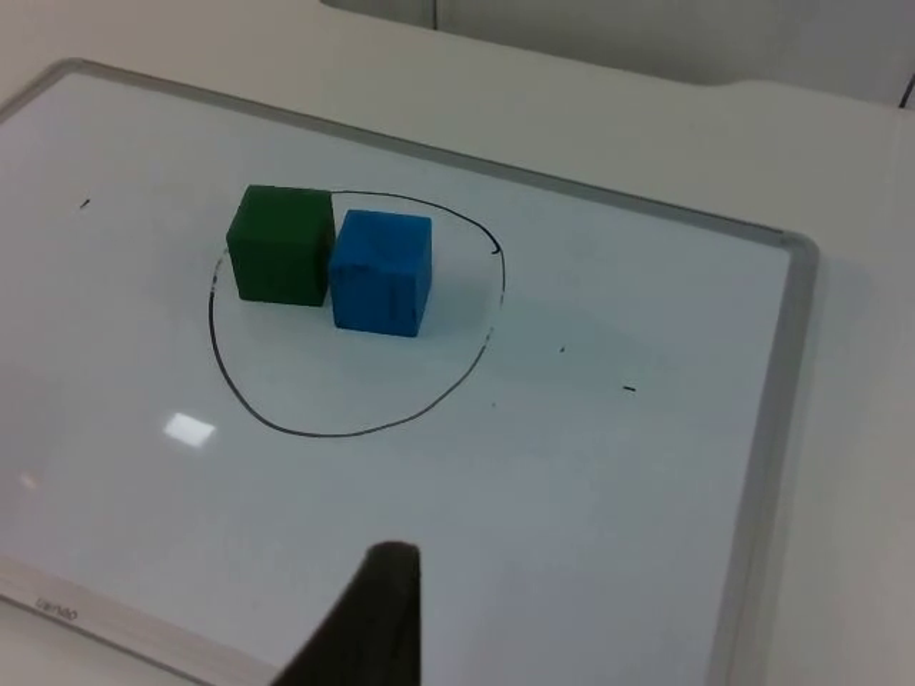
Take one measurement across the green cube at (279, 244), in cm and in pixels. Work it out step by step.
True size ≈ 6.6 cm
Endpoints: (274, 302), (285, 189)
Apparent size = √((285 - 274)² + (302 - 189)²) = 114 px
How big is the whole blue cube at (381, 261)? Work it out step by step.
True size ≈ 6.8 cm
Endpoints: (373, 332), (387, 213)
Apparent size = √((387 - 373)² + (332 - 213)²) = 120 px
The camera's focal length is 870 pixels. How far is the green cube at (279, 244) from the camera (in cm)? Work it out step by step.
Depth = focal length × true size / apparent size = 870 × 6.6 / 114 = 50.4 cm
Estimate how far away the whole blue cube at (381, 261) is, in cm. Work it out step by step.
Depth = focal length × true size / apparent size = 870 × 6.8 / 120 = 49.3 cm
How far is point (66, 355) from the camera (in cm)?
49.0
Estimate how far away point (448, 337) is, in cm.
50.2
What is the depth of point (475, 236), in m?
0.563
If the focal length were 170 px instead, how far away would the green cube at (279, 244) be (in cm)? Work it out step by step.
Depth = focal length × true size / apparent size = 170 × 6.6 / 114 = 9.8 cm
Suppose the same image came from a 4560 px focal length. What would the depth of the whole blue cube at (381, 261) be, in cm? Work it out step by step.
Depth = focal length × true size / apparent size = 4560 × 6.8 / 120 = 258.4 cm
